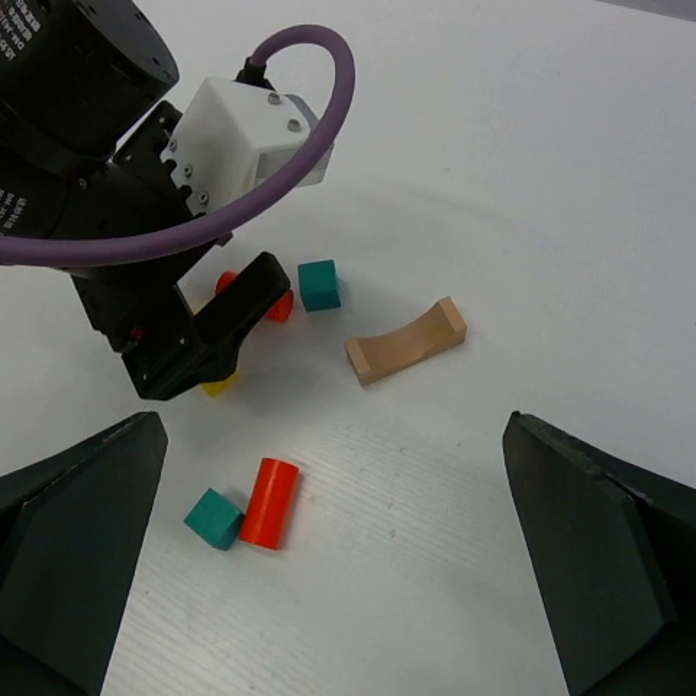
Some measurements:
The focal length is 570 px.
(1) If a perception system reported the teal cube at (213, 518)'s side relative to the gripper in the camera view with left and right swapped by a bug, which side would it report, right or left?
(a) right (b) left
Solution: a
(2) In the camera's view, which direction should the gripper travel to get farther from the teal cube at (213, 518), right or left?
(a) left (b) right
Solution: b
